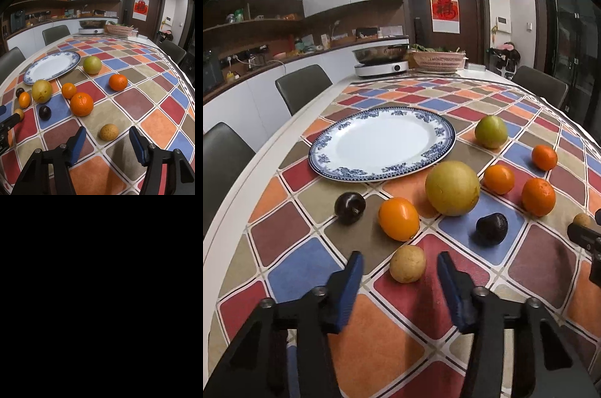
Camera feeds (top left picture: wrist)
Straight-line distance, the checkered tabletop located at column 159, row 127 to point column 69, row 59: 33.9 centimetres.
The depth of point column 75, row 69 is 26.2 centimetres.
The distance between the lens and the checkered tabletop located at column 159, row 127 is 13.9 centimetres.
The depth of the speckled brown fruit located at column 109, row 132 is 11.9 centimetres.
